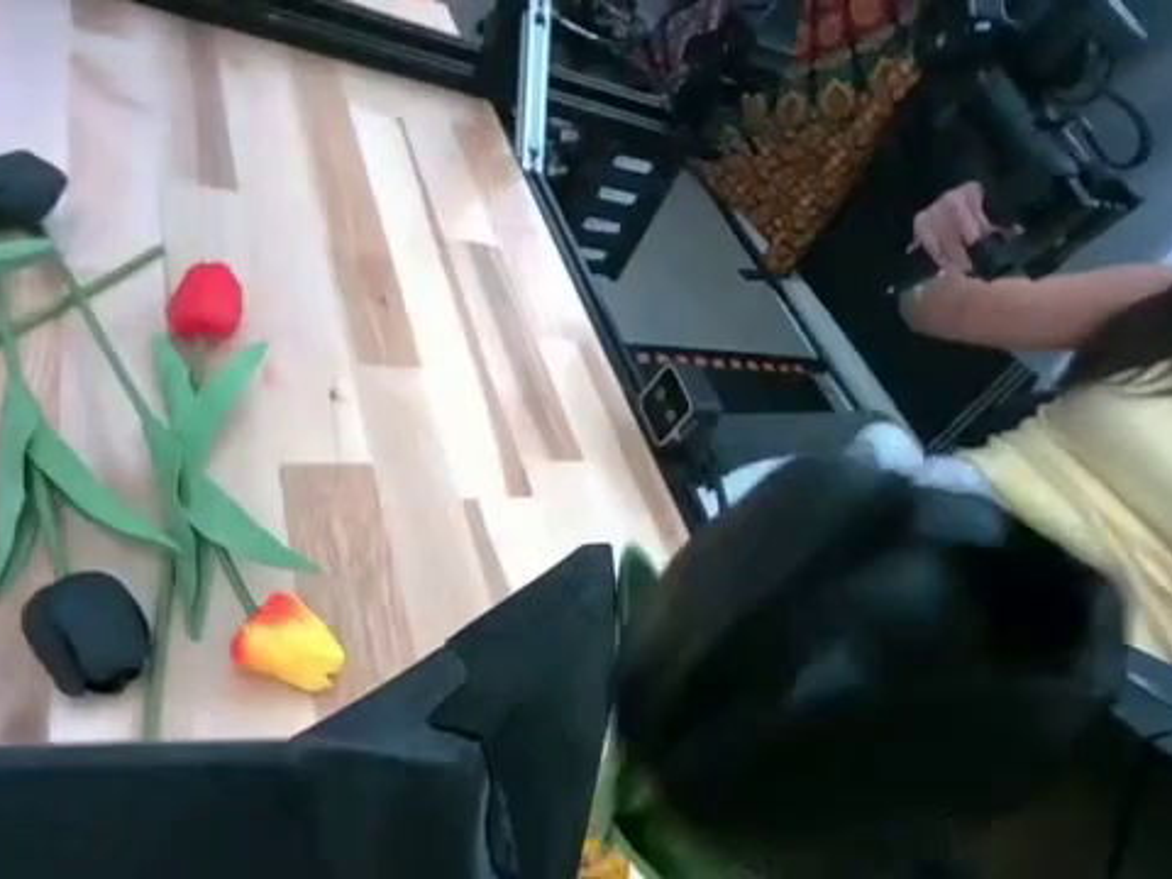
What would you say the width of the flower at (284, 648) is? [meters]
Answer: 0.029
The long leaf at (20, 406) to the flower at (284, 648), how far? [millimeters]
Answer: 157
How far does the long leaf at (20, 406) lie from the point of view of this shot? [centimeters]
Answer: 33.3
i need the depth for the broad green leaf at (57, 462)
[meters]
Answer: 0.326
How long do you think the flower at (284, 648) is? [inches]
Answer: 1.6
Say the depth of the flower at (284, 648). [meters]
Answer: 0.320
